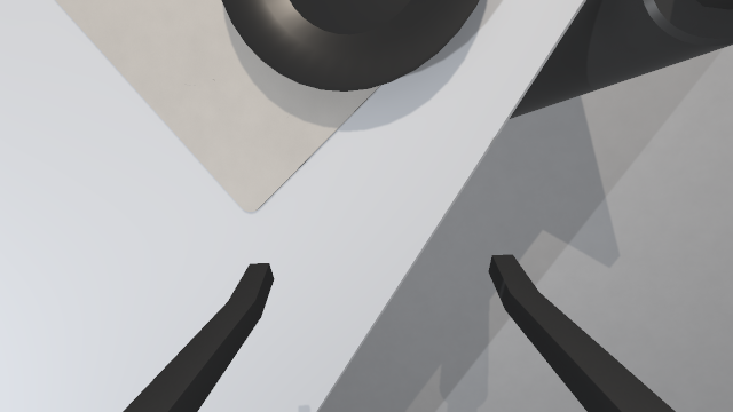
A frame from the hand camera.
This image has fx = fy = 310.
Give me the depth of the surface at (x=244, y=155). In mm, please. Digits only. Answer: 273
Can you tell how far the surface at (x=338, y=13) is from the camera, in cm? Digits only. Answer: 23.3
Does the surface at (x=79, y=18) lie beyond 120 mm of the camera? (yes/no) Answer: yes
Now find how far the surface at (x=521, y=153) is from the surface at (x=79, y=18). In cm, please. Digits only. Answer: 111.7
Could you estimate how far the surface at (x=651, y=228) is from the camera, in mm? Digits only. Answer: 1040
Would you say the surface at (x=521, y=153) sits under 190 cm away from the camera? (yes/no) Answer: yes
